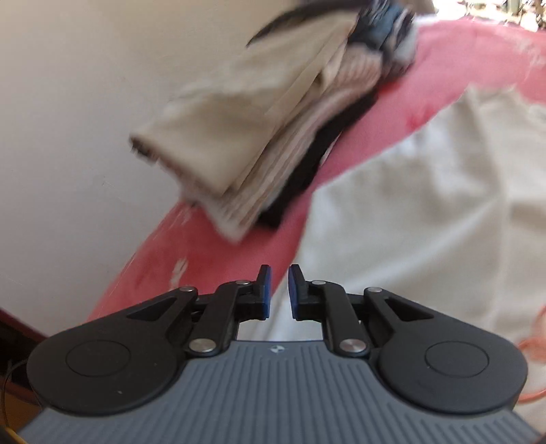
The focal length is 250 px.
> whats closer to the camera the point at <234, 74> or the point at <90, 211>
the point at <234, 74>
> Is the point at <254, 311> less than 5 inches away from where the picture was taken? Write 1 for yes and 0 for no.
1
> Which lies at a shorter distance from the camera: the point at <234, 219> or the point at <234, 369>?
the point at <234, 369>
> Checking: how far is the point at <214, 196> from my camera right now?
about 10.4 inches
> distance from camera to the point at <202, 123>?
about 9.8 inches
